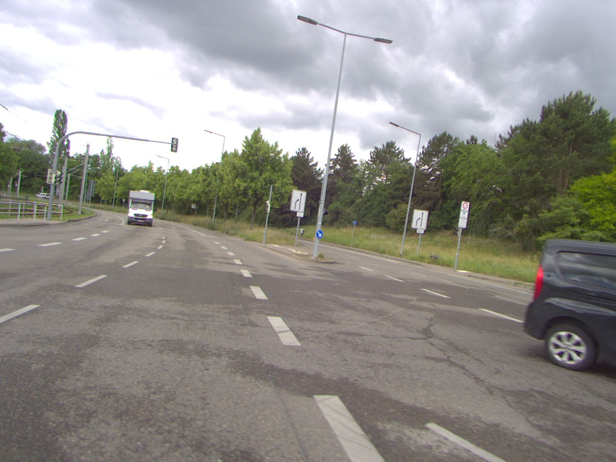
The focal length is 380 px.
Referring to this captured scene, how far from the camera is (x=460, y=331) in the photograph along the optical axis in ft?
23.5

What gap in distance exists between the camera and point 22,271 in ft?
26.1

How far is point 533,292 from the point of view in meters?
5.71

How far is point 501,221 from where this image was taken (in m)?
43.1

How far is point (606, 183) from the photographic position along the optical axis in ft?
98.8

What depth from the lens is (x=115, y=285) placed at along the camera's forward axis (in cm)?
765

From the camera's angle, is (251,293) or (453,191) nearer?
(251,293)

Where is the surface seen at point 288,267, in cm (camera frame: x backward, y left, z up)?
(-1486, 77, -138)

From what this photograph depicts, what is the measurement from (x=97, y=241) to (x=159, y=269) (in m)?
7.28

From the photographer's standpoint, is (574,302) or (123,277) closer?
(574,302)

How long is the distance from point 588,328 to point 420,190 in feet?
157

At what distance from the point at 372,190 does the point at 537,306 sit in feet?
188

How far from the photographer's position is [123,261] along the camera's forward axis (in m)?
11.2

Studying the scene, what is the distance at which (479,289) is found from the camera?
608 inches

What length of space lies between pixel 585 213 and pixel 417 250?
46.1 feet

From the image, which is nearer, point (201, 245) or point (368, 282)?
point (368, 282)

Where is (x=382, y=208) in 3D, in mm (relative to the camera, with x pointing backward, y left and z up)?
(-59248, -11683, 3467)

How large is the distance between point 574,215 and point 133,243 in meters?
32.9

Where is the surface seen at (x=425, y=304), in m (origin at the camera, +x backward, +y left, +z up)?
(-10.03, -3.16, -1.89)

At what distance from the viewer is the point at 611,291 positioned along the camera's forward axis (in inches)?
198

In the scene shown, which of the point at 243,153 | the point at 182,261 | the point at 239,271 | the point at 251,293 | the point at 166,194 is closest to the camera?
the point at 251,293

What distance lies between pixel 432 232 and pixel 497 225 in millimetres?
10092

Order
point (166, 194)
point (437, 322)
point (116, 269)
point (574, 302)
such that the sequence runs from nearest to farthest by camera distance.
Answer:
point (574, 302) < point (437, 322) < point (116, 269) < point (166, 194)
